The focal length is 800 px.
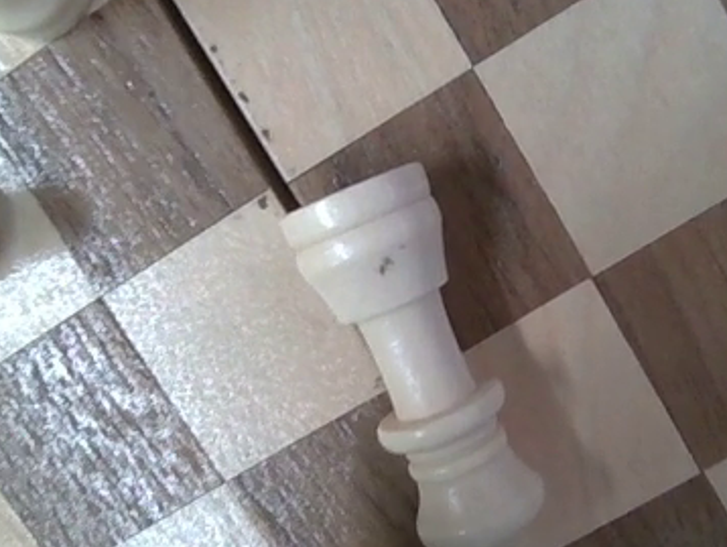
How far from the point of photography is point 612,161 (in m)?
0.099

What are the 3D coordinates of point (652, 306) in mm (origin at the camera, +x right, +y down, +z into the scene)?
(38, 4, 100)

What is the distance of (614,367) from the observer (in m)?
0.102

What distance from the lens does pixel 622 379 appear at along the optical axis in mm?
102

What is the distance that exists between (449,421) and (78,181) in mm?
59

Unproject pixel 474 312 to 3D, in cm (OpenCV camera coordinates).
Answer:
(1.5, 0.5, 10.4)

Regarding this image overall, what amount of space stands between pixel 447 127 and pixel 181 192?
3.6 cm

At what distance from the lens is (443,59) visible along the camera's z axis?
0.331 ft

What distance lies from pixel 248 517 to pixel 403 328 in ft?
0.134

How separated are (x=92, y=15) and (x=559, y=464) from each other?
85 mm

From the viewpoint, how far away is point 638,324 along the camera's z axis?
0.101 m

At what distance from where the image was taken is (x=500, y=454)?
9.3 cm

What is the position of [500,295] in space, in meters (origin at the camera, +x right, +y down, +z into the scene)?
(0.018, 0.003, 0.103)

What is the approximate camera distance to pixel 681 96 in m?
0.097

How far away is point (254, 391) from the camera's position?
0.360 feet

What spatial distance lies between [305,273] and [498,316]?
0.088 ft

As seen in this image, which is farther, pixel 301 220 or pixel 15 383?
pixel 15 383

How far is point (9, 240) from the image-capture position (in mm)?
112

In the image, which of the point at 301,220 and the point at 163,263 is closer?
the point at 301,220

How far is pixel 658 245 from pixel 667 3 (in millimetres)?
30
